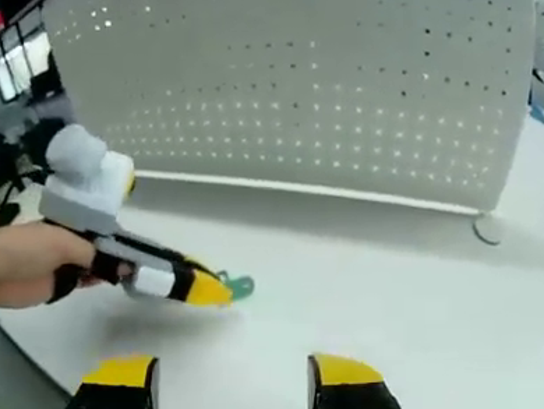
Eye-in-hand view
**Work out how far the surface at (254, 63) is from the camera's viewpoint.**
About 32.7 cm.

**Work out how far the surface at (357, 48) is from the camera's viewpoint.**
About 28.3 cm.

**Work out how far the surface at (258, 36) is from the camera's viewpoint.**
About 30.5 cm.

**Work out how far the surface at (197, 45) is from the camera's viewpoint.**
About 32.7 cm.

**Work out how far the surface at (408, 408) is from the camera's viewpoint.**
About 18.0 cm.

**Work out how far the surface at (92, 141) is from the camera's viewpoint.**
About 18.0 cm.

